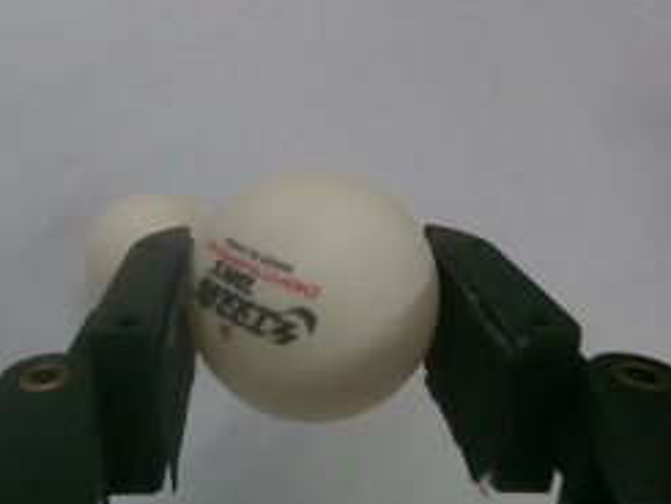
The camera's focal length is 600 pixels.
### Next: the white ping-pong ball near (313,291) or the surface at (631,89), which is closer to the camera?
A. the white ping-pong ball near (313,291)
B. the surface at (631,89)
A

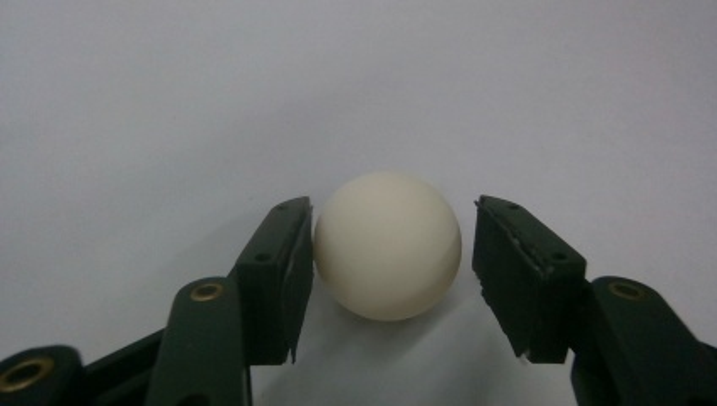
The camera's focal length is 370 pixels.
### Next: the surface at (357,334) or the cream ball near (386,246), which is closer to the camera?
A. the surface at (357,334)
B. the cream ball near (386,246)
B

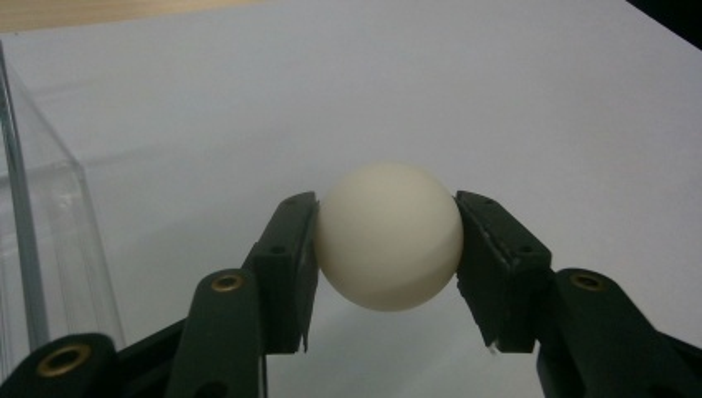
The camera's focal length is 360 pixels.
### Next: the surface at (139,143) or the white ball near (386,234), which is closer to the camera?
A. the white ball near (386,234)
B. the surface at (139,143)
A

